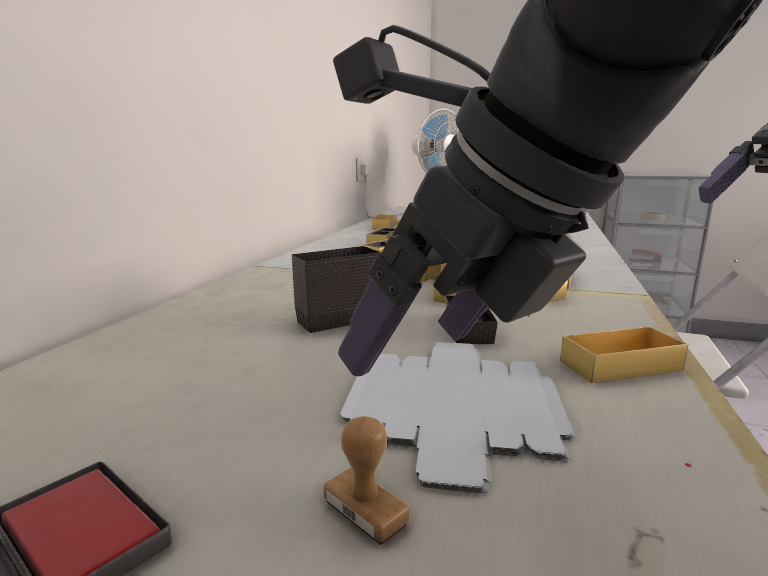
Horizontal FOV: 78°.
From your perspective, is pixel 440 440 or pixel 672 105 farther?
pixel 440 440

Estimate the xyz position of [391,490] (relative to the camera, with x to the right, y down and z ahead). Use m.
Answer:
(0.006, 0.155, 0.368)

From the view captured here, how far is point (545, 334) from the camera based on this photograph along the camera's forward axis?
0.674 meters

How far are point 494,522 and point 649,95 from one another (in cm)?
29.0

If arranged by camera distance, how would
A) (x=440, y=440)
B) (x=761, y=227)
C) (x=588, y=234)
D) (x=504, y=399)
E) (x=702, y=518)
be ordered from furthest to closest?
(x=761, y=227), (x=588, y=234), (x=504, y=399), (x=440, y=440), (x=702, y=518)

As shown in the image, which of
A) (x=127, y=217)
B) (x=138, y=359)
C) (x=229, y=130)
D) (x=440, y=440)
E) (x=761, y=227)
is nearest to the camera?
(x=440, y=440)

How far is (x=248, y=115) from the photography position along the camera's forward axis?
1063 millimetres

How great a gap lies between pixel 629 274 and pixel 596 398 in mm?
585

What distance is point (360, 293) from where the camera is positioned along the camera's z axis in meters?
0.706

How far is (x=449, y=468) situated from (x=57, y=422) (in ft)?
1.232

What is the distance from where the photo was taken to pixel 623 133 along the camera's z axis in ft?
0.525

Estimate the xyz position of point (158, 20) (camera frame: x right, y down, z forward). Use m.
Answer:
(-0.376, -0.446, 0.798)

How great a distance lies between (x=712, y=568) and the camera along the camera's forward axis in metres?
0.298

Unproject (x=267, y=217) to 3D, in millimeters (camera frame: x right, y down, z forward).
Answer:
(-285, -173, 1173)

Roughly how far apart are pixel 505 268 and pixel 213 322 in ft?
2.025

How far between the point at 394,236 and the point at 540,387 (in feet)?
1.240

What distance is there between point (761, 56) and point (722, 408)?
8.446 feet

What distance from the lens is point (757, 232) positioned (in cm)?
243.9

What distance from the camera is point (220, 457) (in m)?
0.408

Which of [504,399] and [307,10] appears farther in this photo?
[307,10]

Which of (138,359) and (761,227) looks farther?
(761,227)

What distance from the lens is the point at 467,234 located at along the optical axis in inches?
7.21

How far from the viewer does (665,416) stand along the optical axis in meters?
0.467
